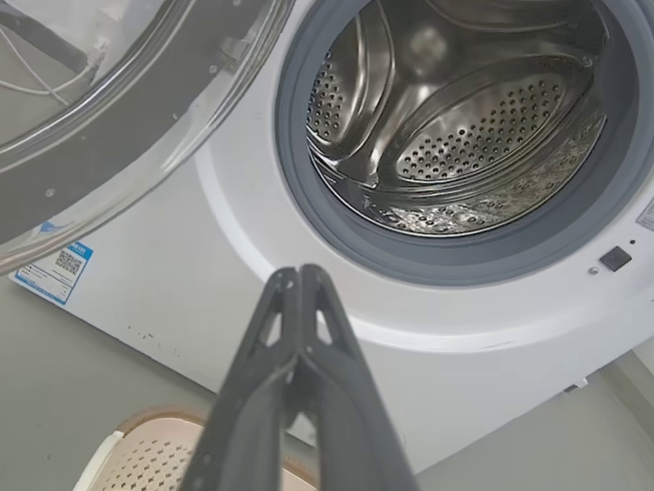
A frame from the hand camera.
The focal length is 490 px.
sensor-to-spot at (x=420, y=126) distance:
32.7 in
depth reading for the spot at (x=69, y=404):
22.1 in
closest to lens, the spot at (x=371, y=82) or the spot at (x=158, y=480):
The spot at (x=158, y=480)
closer one (the spot at (x=417, y=436), the spot at (x=145, y=281)):
The spot at (x=145, y=281)
depth of the spot at (x=136, y=276):
22.0 in
